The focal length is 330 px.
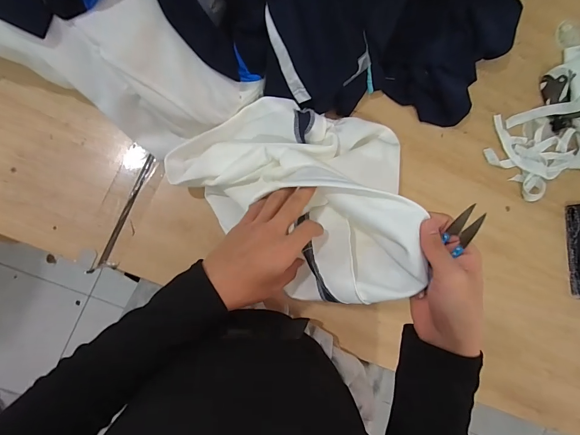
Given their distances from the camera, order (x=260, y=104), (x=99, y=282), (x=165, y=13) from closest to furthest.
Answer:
(x=165, y=13), (x=260, y=104), (x=99, y=282)

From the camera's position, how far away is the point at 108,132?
511 mm

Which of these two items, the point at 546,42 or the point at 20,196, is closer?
the point at 20,196

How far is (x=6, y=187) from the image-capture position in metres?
0.496

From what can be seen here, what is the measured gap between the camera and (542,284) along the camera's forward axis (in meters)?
0.567

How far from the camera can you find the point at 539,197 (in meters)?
0.577

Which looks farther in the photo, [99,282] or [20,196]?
[99,282]

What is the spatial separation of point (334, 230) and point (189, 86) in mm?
262

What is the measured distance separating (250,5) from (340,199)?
9.60 inches

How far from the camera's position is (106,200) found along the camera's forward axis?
0.507 m

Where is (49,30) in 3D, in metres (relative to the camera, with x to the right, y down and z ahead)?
(-0.264, -0.206, 0.371)

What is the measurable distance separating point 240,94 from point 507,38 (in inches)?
18.75

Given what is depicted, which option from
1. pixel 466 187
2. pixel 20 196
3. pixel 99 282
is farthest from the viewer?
pixel 99 282

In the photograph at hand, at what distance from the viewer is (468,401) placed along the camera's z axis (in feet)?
1.102

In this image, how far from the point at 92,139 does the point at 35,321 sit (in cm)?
114.0

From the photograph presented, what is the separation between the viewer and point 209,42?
1.250 feet

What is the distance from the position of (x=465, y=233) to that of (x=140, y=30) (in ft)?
1.382

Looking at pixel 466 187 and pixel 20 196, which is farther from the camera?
pixel 466 187

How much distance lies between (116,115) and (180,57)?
4.64 inches

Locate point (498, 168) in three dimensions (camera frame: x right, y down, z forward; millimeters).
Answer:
(375, -88, 567)

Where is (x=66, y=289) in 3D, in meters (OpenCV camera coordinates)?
(-0.846, 0.275, 1.277)

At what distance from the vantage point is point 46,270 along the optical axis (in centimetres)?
126.1

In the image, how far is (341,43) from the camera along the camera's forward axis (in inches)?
17.11
